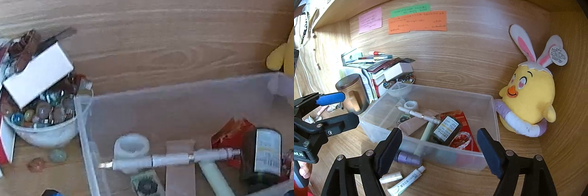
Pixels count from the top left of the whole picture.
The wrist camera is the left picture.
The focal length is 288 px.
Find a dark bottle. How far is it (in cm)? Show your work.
Location: (263, 157)
Edges: (241, 160), (281, 160)
Apparent size = 281 − 241 = 40 px
Real size ≈ 3.8 cm
Depth = focal length × real size / apparent size = 288 × 3.8 / 40 = 27.4 cm
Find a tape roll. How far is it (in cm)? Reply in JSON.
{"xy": [132, 146], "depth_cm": 29.5}
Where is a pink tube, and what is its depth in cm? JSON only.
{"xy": [181, 182], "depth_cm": 26.4}
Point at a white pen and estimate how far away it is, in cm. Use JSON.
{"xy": [174, 160], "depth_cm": 27.7}
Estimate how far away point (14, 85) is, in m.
0.259
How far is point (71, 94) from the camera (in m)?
0.305
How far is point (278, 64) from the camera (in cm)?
42.8
